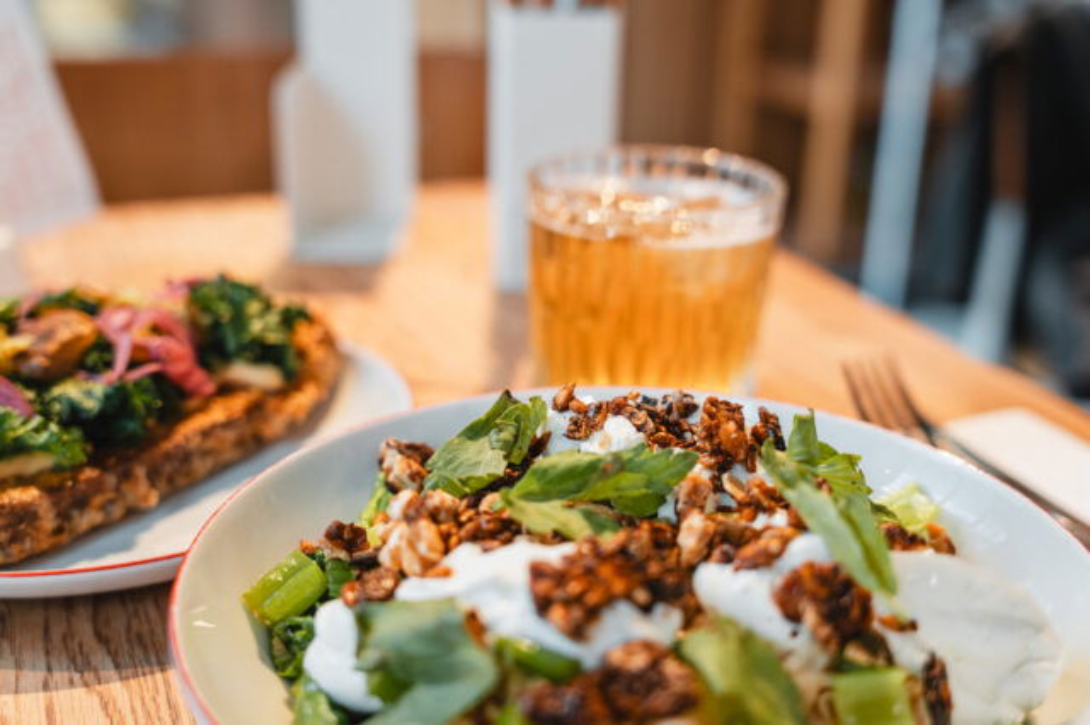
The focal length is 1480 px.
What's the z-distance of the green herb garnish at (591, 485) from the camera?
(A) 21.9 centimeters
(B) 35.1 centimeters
B
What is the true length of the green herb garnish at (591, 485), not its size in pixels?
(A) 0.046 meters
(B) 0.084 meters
A
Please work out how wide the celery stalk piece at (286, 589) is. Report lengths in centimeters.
1.3 centimeters
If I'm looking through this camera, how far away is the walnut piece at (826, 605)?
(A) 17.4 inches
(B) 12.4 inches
B
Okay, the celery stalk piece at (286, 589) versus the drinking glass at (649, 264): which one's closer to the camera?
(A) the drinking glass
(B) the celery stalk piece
B
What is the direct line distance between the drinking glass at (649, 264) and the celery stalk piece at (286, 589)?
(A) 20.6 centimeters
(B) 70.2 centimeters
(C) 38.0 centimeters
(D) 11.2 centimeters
A
